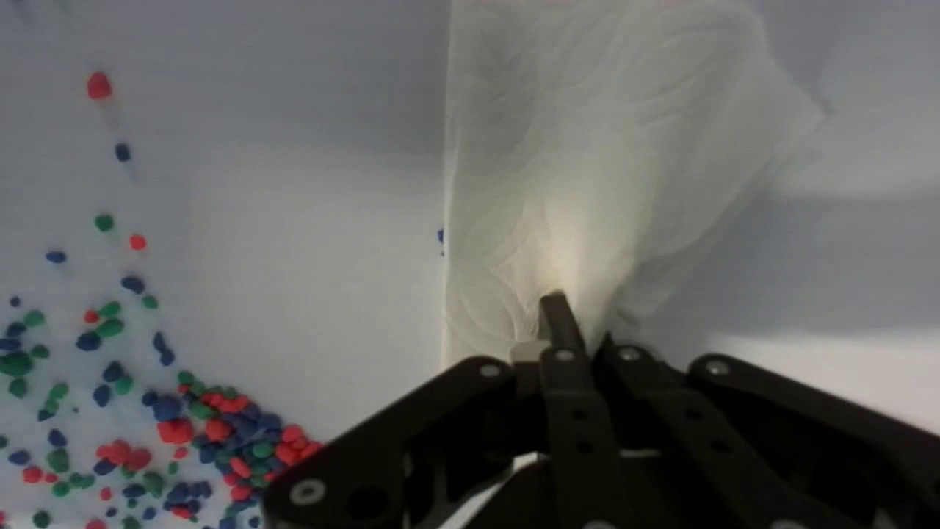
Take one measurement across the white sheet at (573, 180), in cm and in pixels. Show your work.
Actual size ≈ 9.3 cm
Edge pixels: (446, 180), (758, 180)
Size in pixels = 758 - 446 = 312 px
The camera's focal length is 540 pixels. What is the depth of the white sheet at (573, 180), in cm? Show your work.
Depth = focal length × actual size / size in pixels = 540 × 9.3 / 312 = 16.1 cm
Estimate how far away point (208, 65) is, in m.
0.16
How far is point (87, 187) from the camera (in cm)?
17.1
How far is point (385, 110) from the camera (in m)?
0.16
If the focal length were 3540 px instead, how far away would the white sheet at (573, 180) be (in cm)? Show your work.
Depth = focal length × actual size / size in pixels = 3540 × 9.3 / 312 = 105.5 cm
